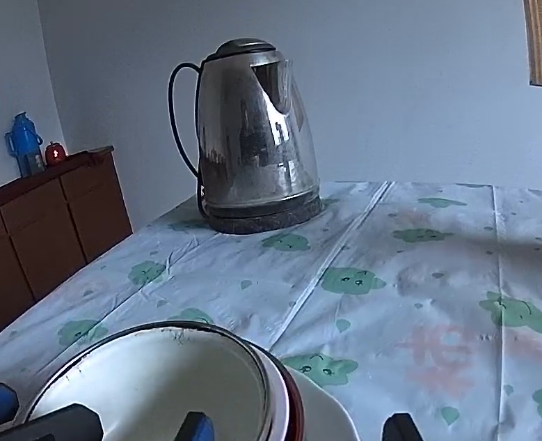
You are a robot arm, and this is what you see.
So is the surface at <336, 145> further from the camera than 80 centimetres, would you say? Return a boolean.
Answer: true
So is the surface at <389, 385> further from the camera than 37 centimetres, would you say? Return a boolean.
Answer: false
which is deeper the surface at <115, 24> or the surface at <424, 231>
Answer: the surface at <115, 24>
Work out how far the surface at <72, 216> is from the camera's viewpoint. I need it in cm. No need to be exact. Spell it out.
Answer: two hundred thirteen centimetres
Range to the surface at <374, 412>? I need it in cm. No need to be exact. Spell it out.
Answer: twenty-three centimetres
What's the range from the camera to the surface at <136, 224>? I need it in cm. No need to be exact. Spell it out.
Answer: two hundred fifty-two centimetres
